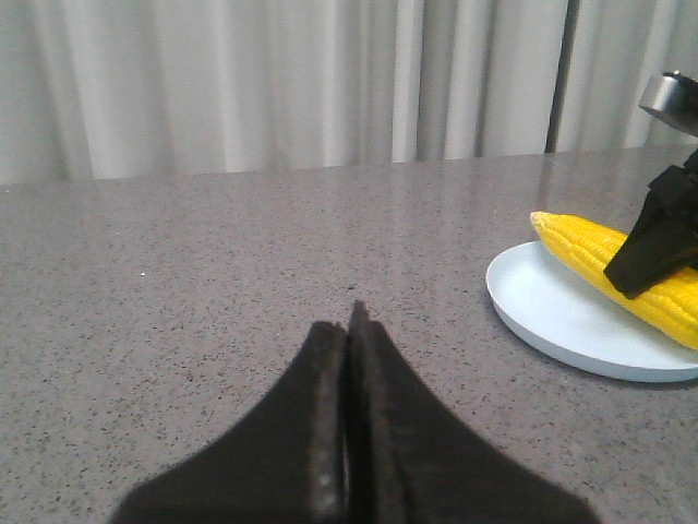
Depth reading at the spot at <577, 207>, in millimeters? 622 mm
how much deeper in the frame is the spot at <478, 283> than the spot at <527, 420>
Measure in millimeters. 145 mm
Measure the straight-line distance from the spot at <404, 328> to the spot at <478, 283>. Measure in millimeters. 97 mm
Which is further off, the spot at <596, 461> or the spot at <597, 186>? The spot at <597, 186>
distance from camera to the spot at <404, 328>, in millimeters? 408 mm
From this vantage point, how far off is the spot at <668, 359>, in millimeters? 366 mm
